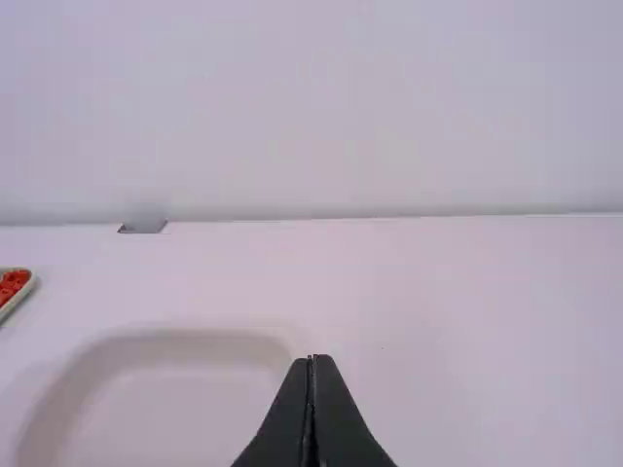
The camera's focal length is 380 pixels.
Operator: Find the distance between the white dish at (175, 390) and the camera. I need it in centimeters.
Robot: 31.6 centimeters
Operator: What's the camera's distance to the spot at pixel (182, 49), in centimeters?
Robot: 48.3 centimeters
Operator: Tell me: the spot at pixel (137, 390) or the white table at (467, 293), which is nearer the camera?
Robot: The spot at pixel (137, 390)
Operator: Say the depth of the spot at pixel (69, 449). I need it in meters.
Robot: 0.272 meters
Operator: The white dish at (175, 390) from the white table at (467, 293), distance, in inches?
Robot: 12.3 inches
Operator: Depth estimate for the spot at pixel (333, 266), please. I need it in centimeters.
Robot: 47.4 centimeters
